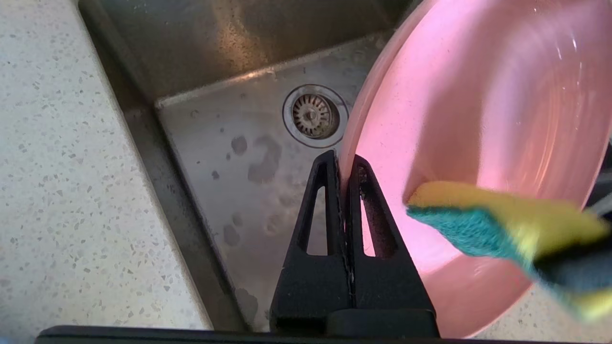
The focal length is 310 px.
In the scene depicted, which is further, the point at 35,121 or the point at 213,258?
the point at 213,258

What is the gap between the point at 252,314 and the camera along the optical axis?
44.0cm

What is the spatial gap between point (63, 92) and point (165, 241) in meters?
0.152

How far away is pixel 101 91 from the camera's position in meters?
0.264

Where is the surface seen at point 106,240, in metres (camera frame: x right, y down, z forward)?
(-0.155, 0.049, 0.239)

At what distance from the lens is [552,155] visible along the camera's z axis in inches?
8.27

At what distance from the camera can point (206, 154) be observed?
46.7 cm

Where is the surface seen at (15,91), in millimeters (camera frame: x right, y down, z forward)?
(-234, -69, 247)

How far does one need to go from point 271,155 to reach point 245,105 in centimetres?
9.2

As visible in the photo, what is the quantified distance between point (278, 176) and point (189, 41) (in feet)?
0.743

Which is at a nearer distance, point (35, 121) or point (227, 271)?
point (35, 121)

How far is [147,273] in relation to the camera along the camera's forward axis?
0.787 feet

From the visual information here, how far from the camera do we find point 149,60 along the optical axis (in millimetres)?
394

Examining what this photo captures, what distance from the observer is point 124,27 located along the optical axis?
0.341 meters

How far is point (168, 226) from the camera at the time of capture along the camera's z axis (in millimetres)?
254

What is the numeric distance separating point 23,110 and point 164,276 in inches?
6.90
